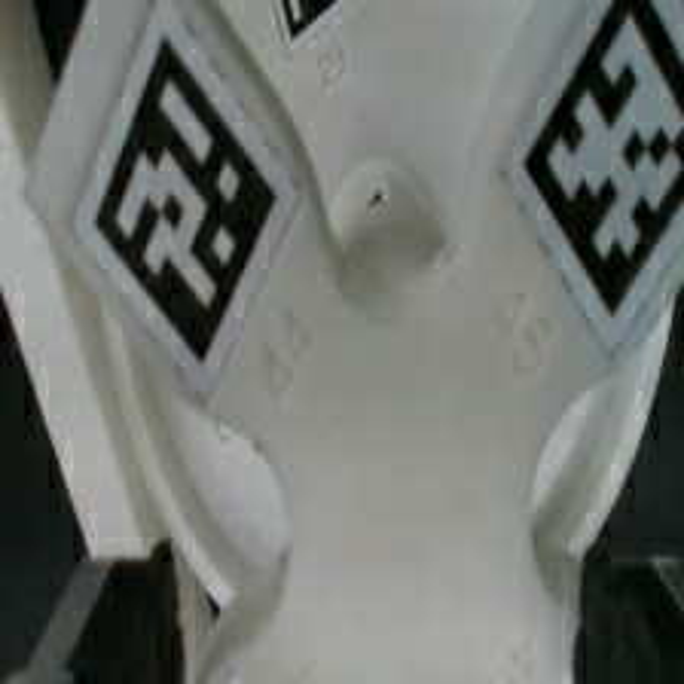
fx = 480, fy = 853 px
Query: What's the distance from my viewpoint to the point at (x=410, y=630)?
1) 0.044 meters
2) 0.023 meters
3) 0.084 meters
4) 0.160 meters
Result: 3) 0.084 meters
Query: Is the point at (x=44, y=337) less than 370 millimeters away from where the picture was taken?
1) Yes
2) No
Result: 1) Yes
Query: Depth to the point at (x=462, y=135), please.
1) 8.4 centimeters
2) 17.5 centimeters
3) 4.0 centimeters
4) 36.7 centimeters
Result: 2) 17.5 centimeters
